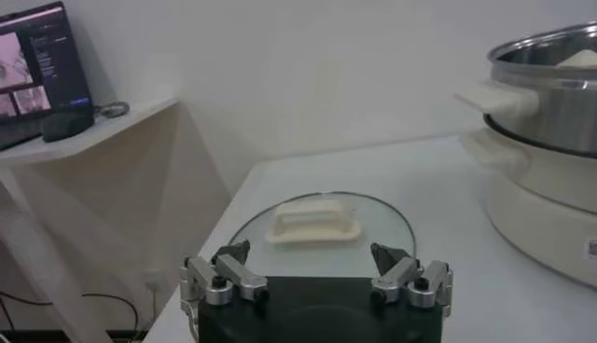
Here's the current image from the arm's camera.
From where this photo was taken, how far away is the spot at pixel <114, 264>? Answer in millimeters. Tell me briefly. The range from the camera to the spot at pixel <114, 264> is 1065 mm.
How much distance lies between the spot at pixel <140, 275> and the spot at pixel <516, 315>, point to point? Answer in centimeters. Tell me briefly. The distance from the spot at pixel <140, 275> to the spot at pixel <516, 315> is 110.3 cm.
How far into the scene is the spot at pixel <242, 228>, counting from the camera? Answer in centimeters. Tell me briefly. From the viewpoint of this photo, the spot at pixel <242, 228> is 52.5 cm away.
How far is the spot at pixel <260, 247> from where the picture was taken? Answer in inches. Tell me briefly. The distance between the lens and the spot at pixel <260, 247> is 18.5 in.
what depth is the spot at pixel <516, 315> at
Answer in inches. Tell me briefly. The distance from the camera to the spot at pixel <516, 315> is 11.5 in.
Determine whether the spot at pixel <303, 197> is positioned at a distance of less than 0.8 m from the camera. Yes.
